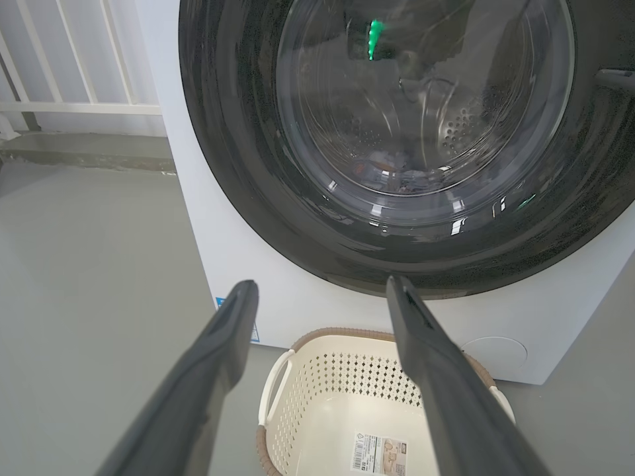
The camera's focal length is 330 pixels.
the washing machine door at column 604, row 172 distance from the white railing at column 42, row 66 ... 151 cm
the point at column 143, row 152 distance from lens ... 113 cm
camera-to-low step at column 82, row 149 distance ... 117 cm
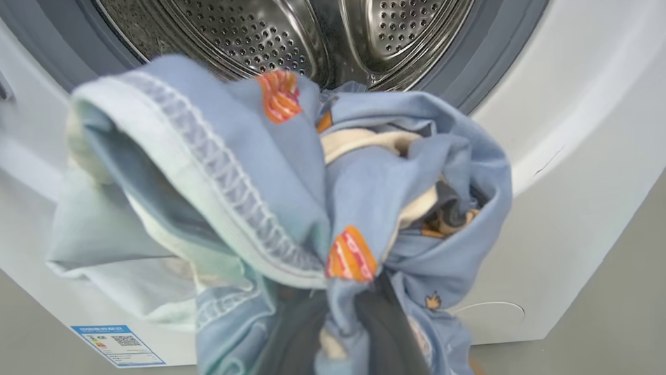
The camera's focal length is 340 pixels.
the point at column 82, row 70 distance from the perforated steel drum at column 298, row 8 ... 31 cm
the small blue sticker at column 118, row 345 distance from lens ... 40 cm
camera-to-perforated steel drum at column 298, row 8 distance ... 45 cm
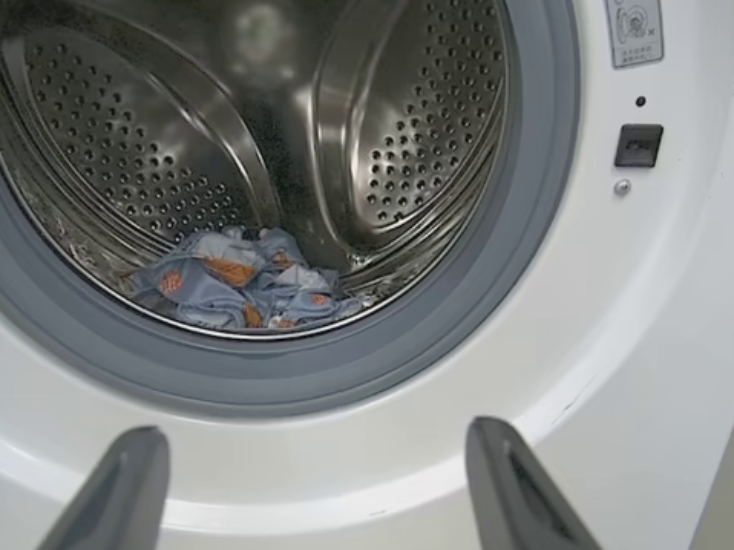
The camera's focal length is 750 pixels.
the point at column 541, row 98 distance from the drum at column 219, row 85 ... 35 cm
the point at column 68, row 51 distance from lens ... 58 cm
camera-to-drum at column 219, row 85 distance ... 63 cm
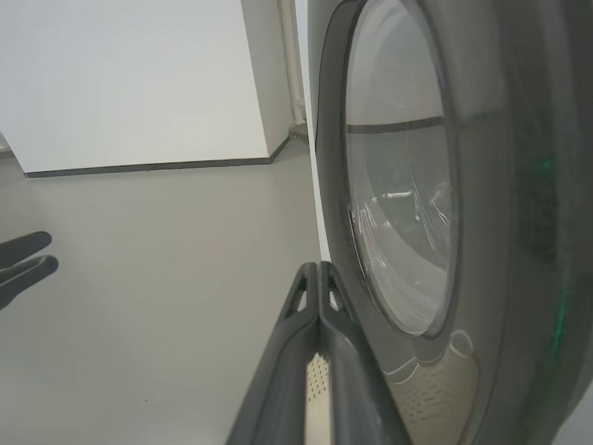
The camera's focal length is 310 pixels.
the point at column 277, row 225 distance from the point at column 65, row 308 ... 63 cm
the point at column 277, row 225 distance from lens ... 105 cm
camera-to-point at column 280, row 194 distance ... 126 cm
